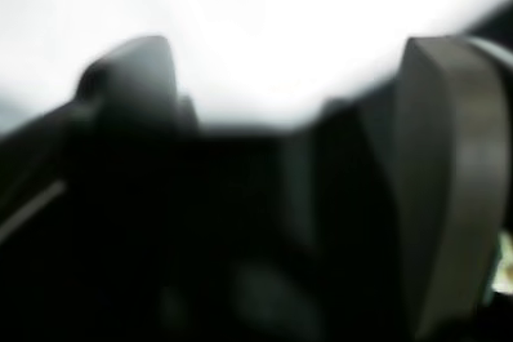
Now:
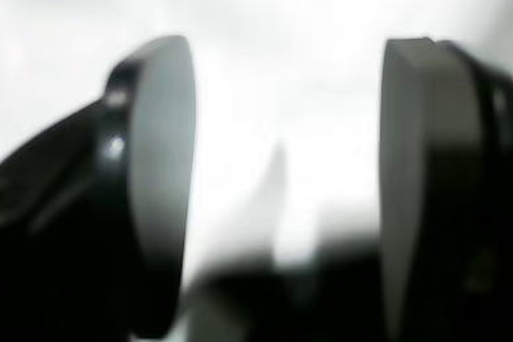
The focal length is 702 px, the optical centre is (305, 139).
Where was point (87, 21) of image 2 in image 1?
out of view
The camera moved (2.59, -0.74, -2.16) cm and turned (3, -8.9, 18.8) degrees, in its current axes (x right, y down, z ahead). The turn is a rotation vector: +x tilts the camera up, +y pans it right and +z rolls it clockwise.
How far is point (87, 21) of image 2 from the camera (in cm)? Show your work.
In image 1: out of view, so can't triangulate
Estimated depth ≈ 27.0 cm
